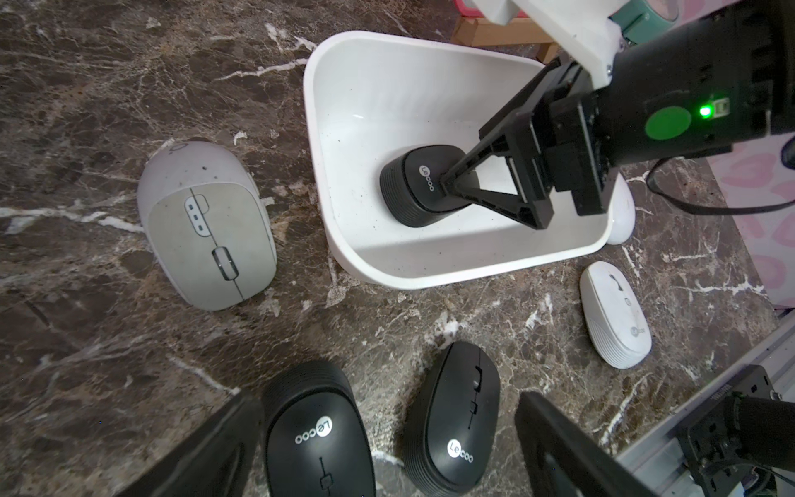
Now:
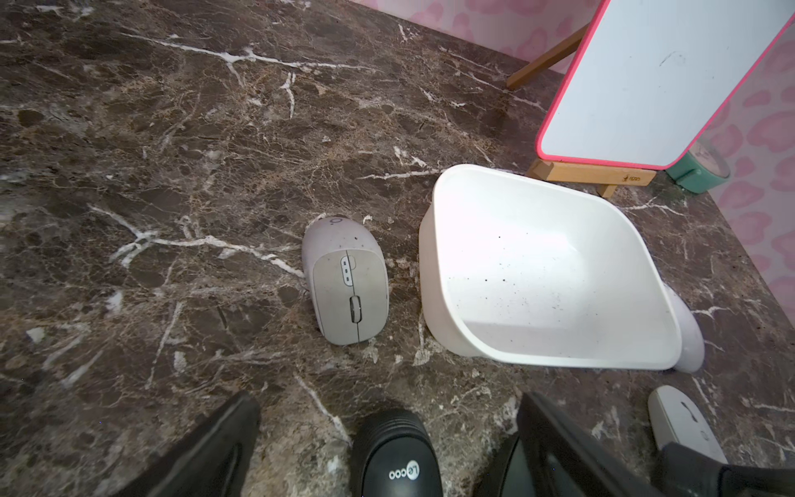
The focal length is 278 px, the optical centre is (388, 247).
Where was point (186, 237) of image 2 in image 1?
out of view
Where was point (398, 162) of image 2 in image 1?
[274, 48]
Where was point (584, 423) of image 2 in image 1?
[518, 318]
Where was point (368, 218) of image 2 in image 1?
[241, 135]
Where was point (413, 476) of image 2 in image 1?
[324, 433]
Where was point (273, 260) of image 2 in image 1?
[103, 219]
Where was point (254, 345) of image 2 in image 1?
[99, 336]
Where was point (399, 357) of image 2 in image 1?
[307, 302]
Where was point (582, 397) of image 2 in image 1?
[517, 293]
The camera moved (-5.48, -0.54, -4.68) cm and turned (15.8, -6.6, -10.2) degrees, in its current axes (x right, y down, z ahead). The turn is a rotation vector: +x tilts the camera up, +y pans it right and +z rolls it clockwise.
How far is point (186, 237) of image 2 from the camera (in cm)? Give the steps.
Same point in image 1: out of view, so can't triangulate
Depth ≈ 22.3 cm
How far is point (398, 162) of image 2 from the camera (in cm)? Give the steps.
Same point in image 1: (274, 48)
Lens distortion: small, but non-square pixels can throw off triangulation
Depth ≈ 32.5 cm
